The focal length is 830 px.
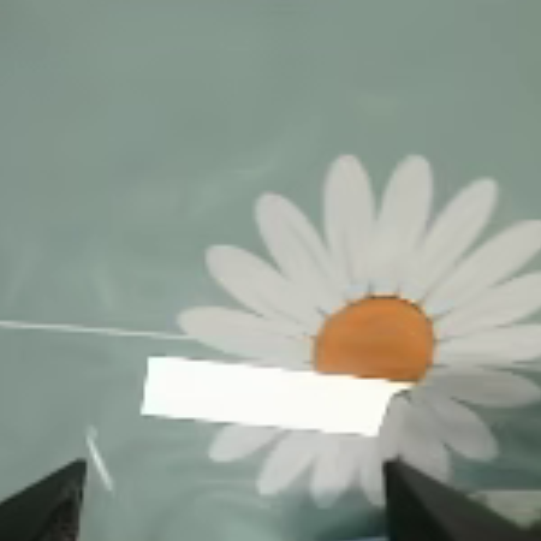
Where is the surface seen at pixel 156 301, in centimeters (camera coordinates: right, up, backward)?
(-3.3, -0.9, -24.0)

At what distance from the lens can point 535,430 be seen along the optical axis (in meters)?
0.283

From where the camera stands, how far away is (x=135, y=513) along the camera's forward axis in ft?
0.885

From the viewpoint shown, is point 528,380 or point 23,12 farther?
point 528,380

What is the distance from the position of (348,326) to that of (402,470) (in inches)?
2.97

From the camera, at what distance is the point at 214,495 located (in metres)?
0.272

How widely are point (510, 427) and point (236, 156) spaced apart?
0.135m

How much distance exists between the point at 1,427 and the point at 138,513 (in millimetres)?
56

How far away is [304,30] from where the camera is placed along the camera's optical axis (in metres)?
0.216

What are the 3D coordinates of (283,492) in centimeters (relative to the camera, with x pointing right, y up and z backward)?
(0.4, -7.6, -28.0)

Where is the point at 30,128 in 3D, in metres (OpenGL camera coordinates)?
(-0.061, 0.036, -0.211)

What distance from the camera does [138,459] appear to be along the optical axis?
0.858 feet

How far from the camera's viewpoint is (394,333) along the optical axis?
0.856 ft

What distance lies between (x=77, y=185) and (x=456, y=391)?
140 millimetres

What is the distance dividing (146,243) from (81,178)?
0.026 metres

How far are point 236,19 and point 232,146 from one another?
3.2 centimetres

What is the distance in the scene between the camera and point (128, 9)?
0.669ft

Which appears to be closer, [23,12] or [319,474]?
[23,12]

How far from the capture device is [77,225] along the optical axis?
8.86 inches

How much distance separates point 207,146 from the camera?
0.733 feet

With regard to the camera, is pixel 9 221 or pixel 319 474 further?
pixel 319 474
